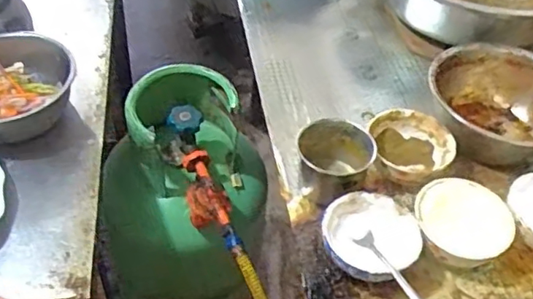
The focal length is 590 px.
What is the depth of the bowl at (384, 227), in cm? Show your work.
Edges: (322, 238), (422, 238)
True span ≈ 12.0 cm
Span in pixels = 422 - 322 = 100 px
Distance from the camera = focal length · true span / span in pixels = 590 · 12.0 / 100 = 70.8 cm
